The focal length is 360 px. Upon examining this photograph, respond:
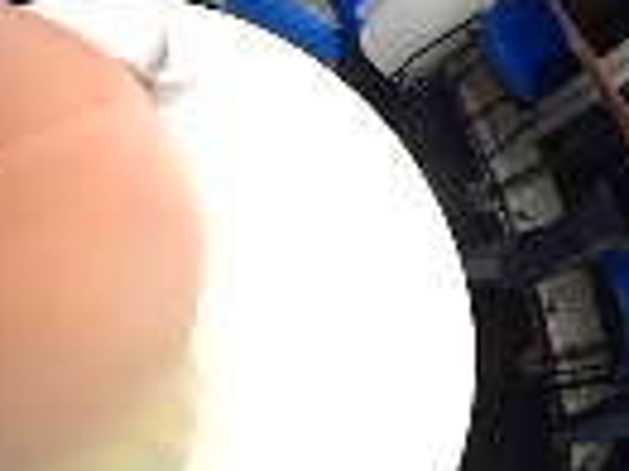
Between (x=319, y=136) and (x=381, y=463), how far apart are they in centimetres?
54.2

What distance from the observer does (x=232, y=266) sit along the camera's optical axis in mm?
459

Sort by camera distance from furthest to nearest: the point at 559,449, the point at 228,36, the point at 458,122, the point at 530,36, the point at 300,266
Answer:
1. the point at 458,122
2. the point at 559,449
3. the point at 530,36
4. the point at 228,36
5. the point at 300,266

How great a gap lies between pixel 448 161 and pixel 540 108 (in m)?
0.911

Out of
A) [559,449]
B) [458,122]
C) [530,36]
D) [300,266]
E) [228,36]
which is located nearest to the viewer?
[300,266]

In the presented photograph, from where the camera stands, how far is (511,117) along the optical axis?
254.0cm

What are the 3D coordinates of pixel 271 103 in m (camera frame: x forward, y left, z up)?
(0.598, 0.074, 0.231)

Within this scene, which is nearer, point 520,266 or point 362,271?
point 362,271

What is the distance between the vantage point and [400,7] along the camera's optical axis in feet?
6.004

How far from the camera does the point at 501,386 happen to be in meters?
1.812

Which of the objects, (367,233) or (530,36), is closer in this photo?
(367,233)

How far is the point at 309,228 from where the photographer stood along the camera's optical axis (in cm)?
54.3

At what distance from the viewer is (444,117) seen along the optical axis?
251.0 cm

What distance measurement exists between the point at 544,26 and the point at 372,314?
1447mm

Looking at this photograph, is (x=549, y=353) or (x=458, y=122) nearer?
(x=549, y=353)

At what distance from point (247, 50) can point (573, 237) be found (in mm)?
1391

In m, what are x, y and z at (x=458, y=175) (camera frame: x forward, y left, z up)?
(2.312, -0.972, 0.388)

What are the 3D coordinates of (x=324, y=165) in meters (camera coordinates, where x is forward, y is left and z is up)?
(0.612, -0.018, 0.120)

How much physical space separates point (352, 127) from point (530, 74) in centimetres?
117.2

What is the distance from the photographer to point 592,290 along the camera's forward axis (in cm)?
218.9

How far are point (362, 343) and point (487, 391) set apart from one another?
161.9 centimetres

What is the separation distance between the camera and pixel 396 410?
1.713 ft

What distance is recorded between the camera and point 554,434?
1.204 m
